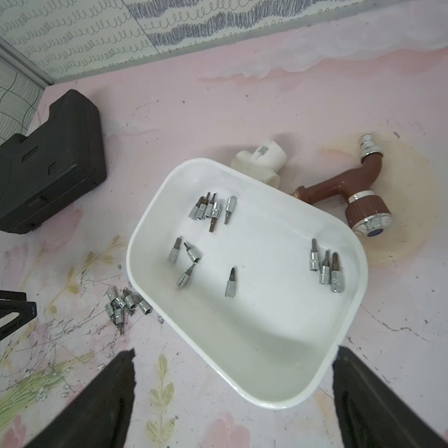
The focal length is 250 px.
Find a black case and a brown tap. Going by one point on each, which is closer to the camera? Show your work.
Black case: pixel (46, 166), depth ≈ 43.5 cm
Brown tap: pixel (340, 186), depth ≈ 27.3 cm
Comparison: 27.3 < 43.5
Answer: brown tap
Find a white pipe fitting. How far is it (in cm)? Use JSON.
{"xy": [259, 158], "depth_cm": 30.6}
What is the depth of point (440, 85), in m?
0.285
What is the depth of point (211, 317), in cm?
30.3
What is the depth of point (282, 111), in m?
0.358
